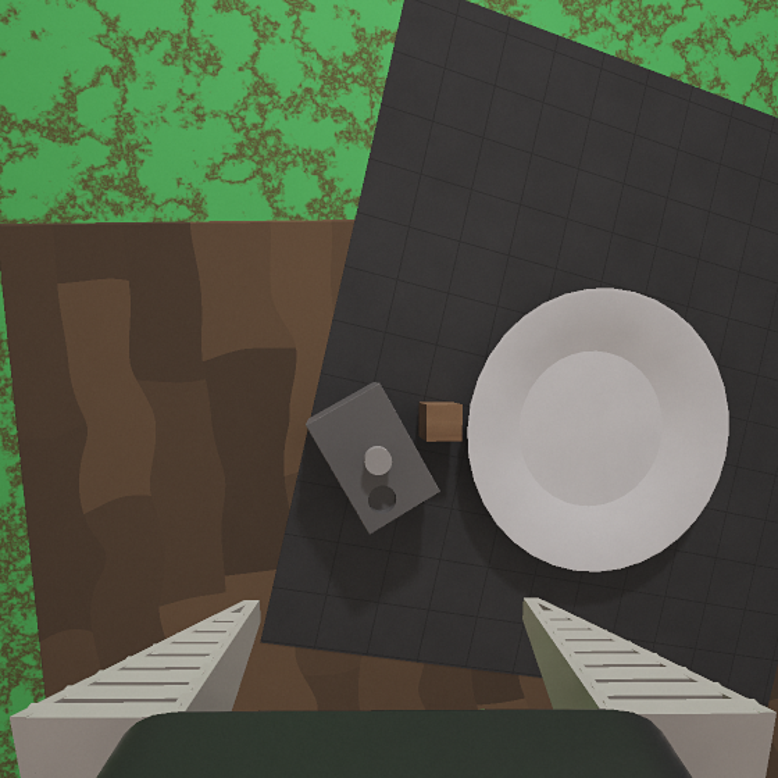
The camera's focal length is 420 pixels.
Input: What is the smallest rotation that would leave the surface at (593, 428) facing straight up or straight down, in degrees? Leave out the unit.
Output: 0
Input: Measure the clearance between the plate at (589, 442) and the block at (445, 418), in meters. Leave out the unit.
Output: 0.006
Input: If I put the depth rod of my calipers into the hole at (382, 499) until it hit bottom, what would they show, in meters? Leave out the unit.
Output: 0.007
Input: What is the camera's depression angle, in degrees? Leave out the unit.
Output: 82
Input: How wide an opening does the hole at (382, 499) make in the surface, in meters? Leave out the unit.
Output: 0.018
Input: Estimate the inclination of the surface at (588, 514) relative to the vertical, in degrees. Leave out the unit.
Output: 69
